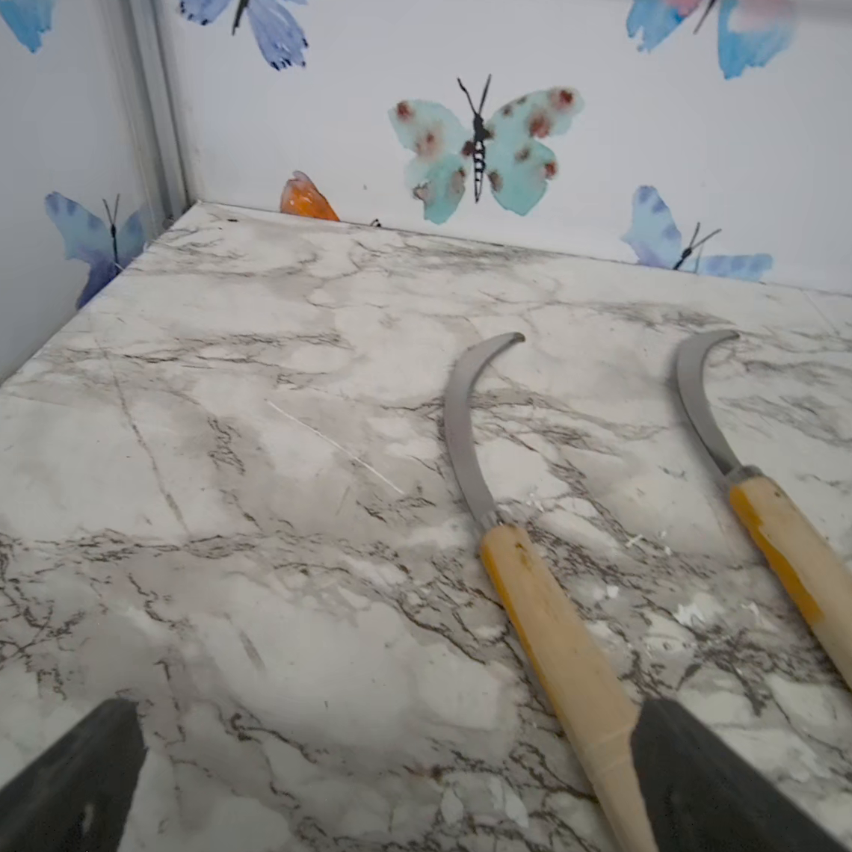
how much to nudge the hand left or right for the handle @ (593,708)
No need to be exact.
right: 7 cm
how much to nudge the hand left or right for the grey blade @ (478,356)
No need to be exact.
right: 6 cm
Along the viewing direction, how far away is the handle @ (593,708)? No need to be exact.
16 cm
